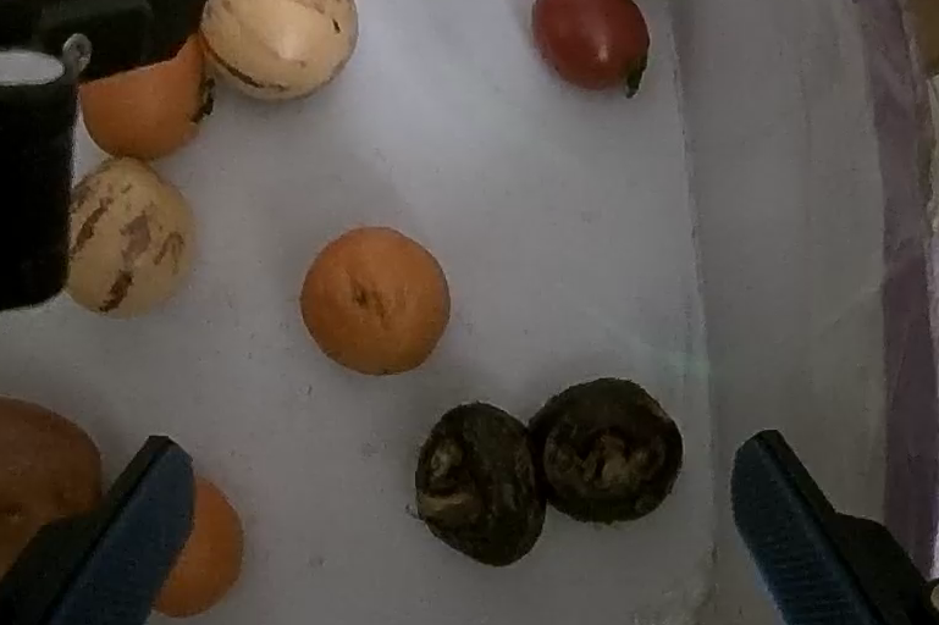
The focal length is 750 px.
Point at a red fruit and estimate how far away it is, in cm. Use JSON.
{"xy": [586, 28], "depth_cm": 19.9}
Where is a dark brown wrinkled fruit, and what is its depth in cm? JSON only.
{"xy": [478, 502], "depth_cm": 17.1}
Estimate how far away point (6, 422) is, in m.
0.17
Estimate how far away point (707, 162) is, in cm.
19.8
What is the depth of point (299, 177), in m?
0.21
